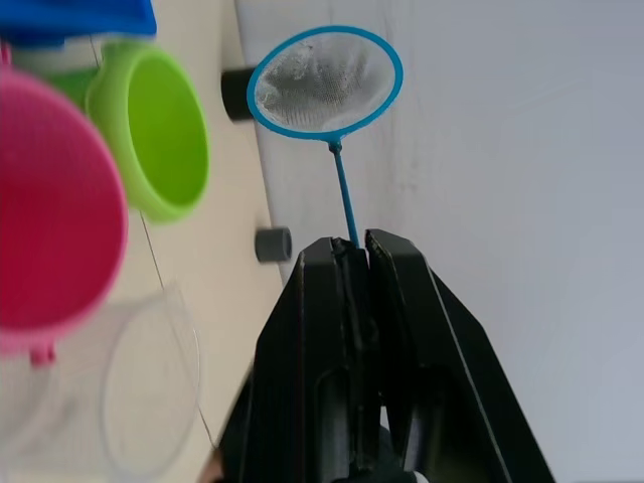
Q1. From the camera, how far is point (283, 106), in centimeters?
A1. Maybe 18.1 cm.

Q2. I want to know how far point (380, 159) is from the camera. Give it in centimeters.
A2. Close to 75.2 cm.

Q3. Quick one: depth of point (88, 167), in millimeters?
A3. Point (88, 167) sits about 207 mm away.

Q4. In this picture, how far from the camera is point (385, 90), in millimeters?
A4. 179 mm or so.

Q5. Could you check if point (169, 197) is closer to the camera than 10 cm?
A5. No

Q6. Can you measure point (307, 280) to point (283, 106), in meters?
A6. Roughly 0.132 m.

